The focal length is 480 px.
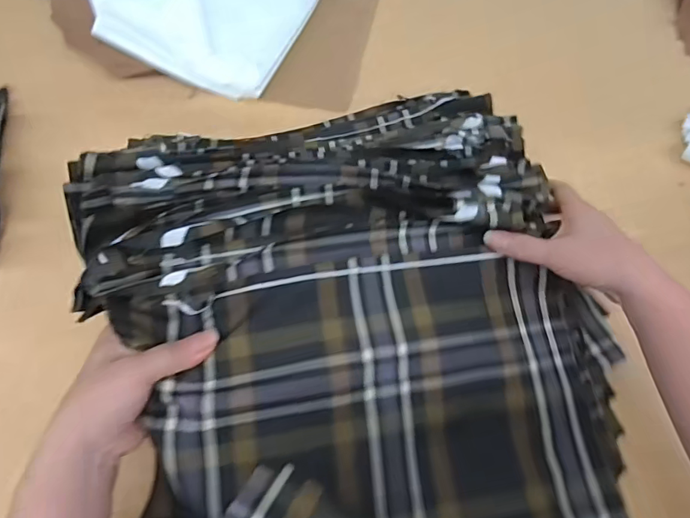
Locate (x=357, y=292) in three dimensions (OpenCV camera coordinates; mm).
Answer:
(10, 24, 374)

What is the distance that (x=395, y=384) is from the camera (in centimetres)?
36.7

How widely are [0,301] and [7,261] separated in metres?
0.04

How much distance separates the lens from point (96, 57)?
0.58 metres

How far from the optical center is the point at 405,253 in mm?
398

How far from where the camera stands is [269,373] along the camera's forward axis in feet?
1.16

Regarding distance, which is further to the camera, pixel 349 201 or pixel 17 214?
pixel 17 214

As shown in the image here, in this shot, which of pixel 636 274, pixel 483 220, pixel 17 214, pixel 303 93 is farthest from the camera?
pixel 303 93

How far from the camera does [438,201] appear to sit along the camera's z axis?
399 mm

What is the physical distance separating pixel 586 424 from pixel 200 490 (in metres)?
0.29

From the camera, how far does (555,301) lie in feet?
1.37

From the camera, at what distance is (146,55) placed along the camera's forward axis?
0.55 m

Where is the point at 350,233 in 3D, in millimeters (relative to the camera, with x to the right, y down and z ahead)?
(4, -22, 385)

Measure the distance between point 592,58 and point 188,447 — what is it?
28.86 inches

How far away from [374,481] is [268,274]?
0.16m

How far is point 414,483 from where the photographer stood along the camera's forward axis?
1.211 feet

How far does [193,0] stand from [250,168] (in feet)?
0.99

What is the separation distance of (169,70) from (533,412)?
52.7 cm

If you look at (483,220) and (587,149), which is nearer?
(483,220)

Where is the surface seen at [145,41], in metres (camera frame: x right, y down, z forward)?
(-0.235, -0.257, 0.544)

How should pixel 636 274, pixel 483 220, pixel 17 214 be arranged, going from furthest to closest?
pixel 17 214 → pixel 483 220 → pixel 636 274

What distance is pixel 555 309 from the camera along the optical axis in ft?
1.37

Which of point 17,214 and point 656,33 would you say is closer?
point 17,214
